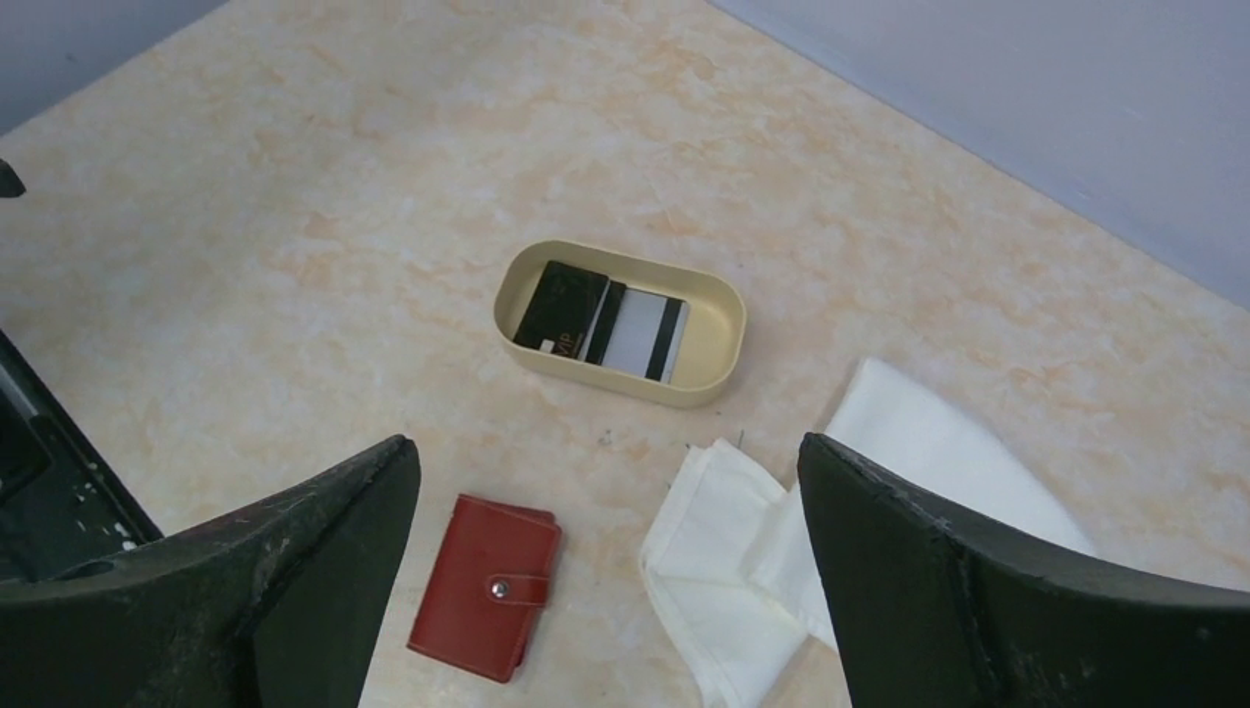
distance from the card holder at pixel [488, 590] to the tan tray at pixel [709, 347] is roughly 24.3 centimetres
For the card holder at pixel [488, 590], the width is 8.0 centimetres.
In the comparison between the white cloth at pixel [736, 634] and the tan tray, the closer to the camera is the white cloth.
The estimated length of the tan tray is 19.4 centimetres.
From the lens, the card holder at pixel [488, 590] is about 41.8 centimetres away.
